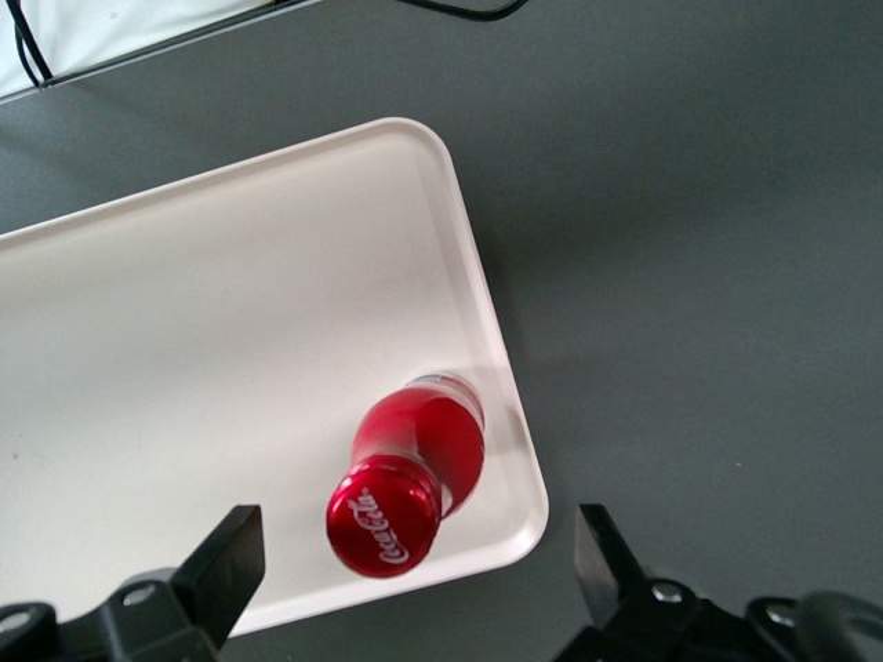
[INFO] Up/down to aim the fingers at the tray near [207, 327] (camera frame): Up
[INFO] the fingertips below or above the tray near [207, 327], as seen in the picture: Below
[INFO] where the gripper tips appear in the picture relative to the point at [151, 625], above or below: Above
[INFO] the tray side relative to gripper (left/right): Left
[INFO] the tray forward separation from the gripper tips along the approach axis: 0.166 m
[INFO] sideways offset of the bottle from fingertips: Left by 0.006 m
